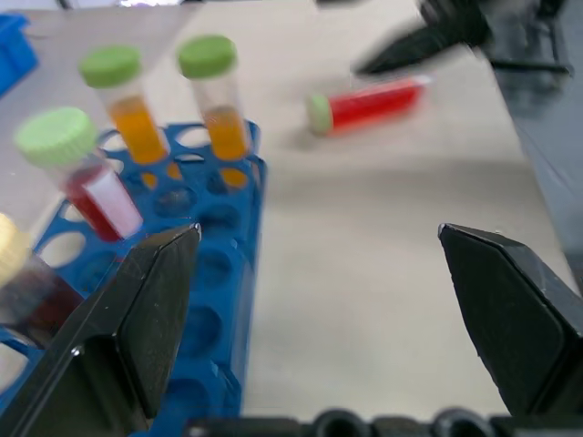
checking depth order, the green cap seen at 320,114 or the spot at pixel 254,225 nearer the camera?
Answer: Pretty sure it's the spot at pixel 254,225.
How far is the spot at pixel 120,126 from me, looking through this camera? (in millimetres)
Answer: Somewhere near 242 millimetres.
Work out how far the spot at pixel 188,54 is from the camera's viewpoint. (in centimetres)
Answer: Roughly 20.7 centimetres.
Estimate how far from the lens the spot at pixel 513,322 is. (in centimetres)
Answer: Approximately 7.0 centimetres.
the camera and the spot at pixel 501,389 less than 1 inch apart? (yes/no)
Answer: No
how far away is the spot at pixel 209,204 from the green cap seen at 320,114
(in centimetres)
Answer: It's about 14.4 centimetres.
